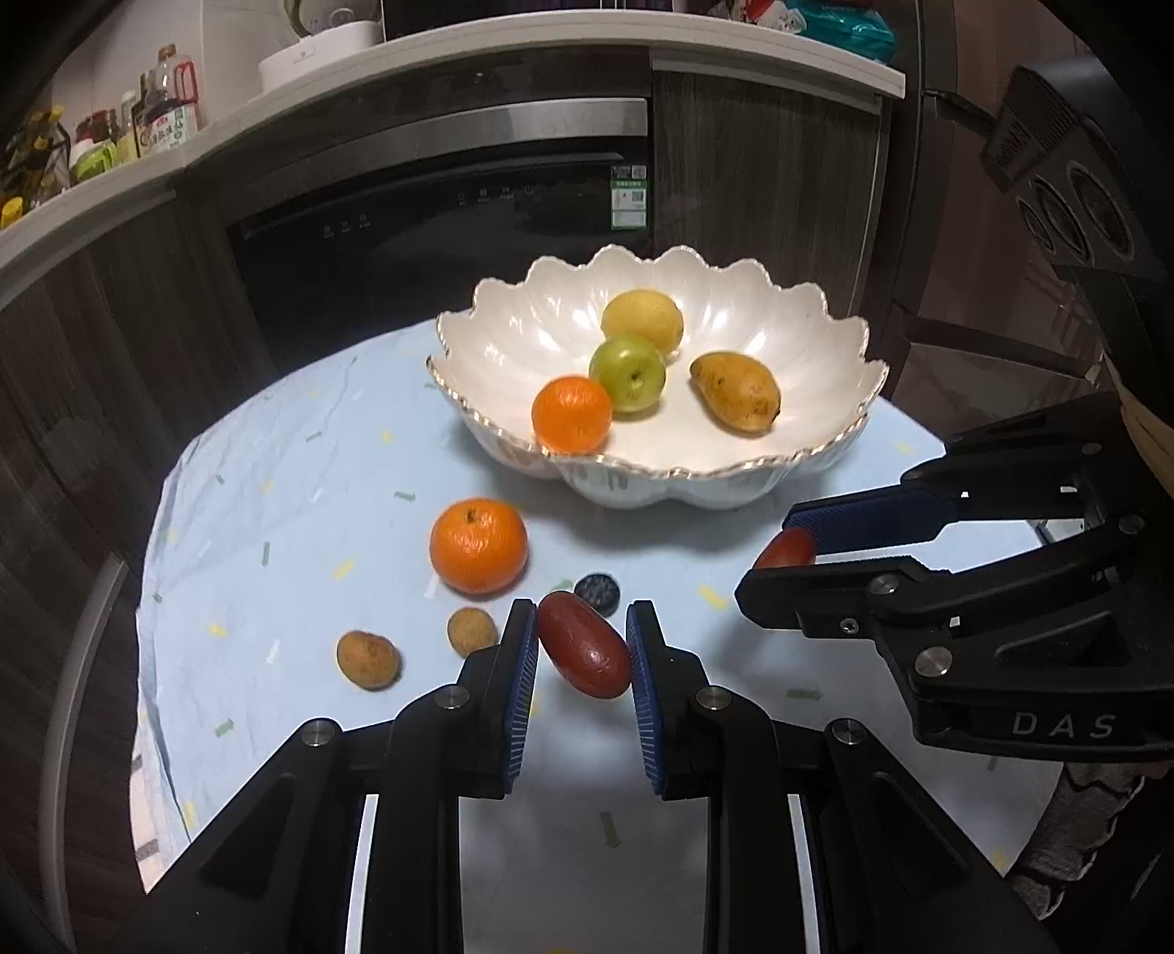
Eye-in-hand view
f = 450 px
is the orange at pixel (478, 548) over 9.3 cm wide No
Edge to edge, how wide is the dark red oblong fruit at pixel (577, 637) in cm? 1.8 cm
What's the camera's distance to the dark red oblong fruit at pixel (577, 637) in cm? 10.9 cm
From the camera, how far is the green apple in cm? 25.8 cm
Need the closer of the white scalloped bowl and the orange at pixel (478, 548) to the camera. The orange
